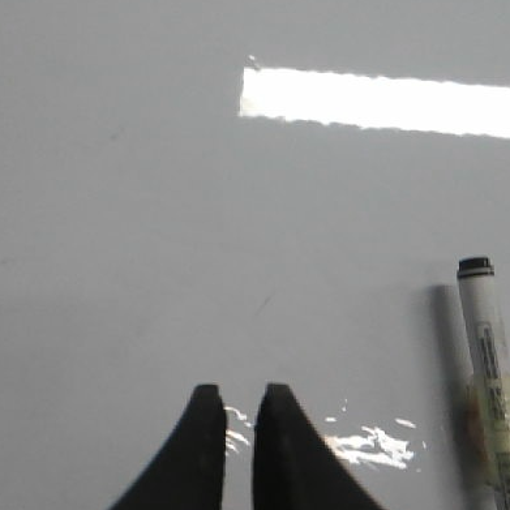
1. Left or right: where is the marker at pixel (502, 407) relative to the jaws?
For the marker at pixel (502, 407), it's right.
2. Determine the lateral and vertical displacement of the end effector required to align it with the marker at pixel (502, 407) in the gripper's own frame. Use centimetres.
The gripper should go 11 centimetres right and 8 centimetres down.
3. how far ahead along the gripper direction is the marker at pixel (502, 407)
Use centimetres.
It's 13 centimetres.
